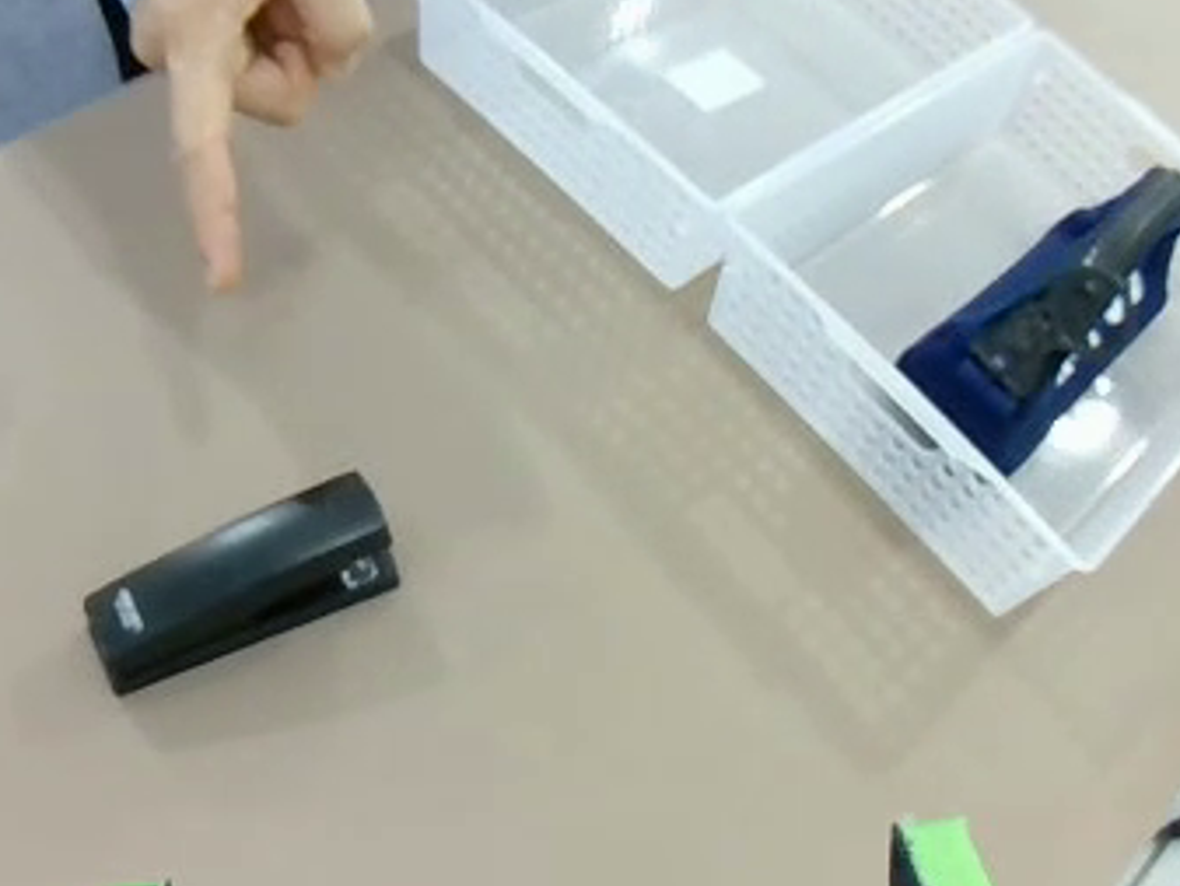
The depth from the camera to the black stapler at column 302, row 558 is 45.5 centimeters.
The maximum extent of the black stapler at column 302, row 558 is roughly 11.4 centimeters.
